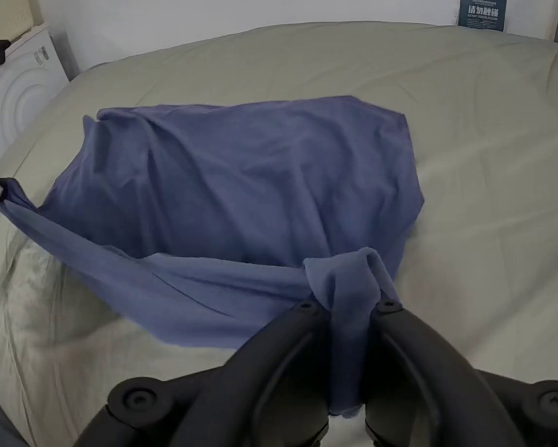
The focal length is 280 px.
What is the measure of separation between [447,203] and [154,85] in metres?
0.700

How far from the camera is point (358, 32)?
23.38 inches

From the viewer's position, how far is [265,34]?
2.342 ft

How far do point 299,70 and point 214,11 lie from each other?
639 millimetres

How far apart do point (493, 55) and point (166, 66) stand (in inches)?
34.68

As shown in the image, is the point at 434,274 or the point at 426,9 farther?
the point at 426,9

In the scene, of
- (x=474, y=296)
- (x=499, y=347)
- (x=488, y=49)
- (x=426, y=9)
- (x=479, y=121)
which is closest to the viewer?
(x=499, y=347)

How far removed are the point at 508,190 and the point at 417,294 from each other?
16.5 cm

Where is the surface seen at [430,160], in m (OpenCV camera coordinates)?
(0.176, -0.070, 0.284)

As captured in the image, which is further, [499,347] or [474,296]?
[474,296]

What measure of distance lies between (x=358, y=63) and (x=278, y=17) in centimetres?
53.5

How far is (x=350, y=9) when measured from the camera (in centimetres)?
70.0

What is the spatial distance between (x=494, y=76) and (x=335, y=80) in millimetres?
310

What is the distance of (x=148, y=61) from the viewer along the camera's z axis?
2.657 feet

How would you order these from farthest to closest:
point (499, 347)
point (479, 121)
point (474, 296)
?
point (479, 121) → point (474, 296) → point (499, 347)

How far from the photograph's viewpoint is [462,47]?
0.444 metres

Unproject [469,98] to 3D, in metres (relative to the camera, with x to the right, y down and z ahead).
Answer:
(0.292, -0.191, 0.329)

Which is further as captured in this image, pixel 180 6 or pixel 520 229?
pixel 180 6

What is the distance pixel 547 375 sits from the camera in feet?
0.437

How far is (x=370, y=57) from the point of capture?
1.567 feet

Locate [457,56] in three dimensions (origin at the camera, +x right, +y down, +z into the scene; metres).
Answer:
(0.361, -0.347, 0.420)

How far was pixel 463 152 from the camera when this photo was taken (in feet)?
0.911

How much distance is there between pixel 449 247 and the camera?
225 millimetres
